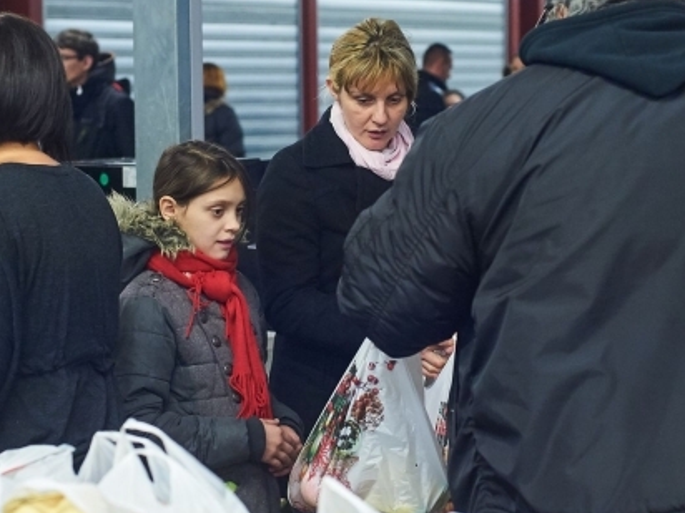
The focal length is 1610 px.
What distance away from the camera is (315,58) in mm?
10767

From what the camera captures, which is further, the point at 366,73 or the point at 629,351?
the point at 366,73

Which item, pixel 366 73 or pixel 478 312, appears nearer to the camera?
pixel 478 312

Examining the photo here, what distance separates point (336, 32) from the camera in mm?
10896

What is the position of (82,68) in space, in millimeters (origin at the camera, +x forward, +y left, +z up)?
(7968, 1294, 934)

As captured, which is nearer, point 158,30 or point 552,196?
point 552,196

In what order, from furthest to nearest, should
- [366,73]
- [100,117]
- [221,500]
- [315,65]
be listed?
[315,65] → [100,117] → [366,73] → [221,500]

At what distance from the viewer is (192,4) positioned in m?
3.95

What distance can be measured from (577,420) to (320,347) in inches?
55.2

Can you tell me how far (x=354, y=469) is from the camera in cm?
301

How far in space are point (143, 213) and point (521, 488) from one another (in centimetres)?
121

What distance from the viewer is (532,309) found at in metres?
2.09

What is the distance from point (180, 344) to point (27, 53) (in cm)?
72

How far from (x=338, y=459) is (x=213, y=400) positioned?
0.86 ft

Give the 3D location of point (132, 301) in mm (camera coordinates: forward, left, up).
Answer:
(2915, 381, -81)

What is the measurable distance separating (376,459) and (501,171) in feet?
3.35

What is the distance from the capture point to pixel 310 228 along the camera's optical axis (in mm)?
3355

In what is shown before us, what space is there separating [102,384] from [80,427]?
88mm

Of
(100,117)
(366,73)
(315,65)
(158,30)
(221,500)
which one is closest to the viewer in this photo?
(221,500)

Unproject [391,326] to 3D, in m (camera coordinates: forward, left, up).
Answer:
(2.30, -0.07, -0.10)

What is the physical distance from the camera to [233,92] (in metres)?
10.3

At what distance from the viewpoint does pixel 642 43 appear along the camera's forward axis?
2.13m

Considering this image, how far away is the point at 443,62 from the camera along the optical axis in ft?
35.3
